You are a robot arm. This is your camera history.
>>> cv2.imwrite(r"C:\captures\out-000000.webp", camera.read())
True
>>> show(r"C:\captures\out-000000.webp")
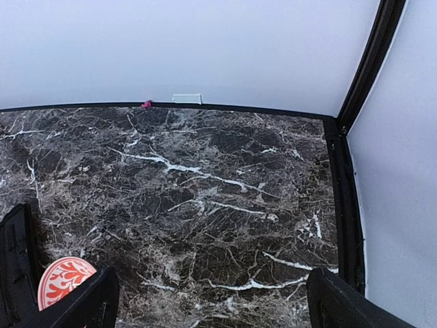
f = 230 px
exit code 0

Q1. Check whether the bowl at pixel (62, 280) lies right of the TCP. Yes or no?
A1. No

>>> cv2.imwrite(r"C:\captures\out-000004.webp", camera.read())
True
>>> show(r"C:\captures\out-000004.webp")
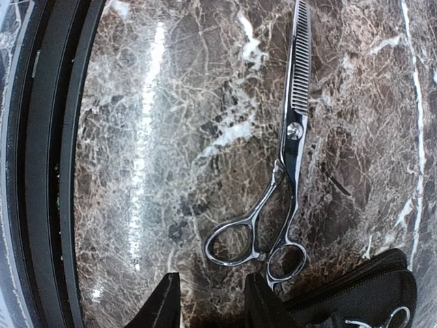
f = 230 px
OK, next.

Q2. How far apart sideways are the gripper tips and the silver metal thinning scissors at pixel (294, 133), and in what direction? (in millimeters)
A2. 39 mm right

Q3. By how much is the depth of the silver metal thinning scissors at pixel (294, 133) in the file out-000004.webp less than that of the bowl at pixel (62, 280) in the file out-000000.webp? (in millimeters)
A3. 135 mm

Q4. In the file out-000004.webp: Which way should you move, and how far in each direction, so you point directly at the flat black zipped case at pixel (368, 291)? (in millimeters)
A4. 101 mm right / 35 mm down

